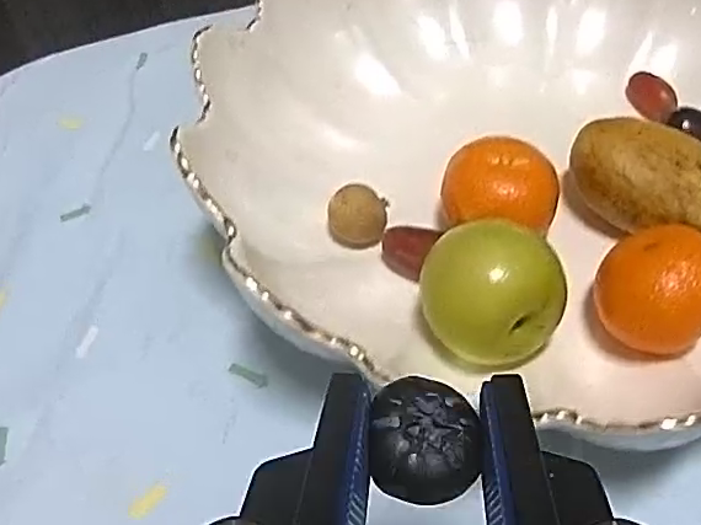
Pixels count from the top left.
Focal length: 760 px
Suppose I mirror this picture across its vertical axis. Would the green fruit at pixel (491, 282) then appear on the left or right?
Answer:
Left
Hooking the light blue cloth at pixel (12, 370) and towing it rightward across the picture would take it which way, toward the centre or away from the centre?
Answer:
Toward the centre
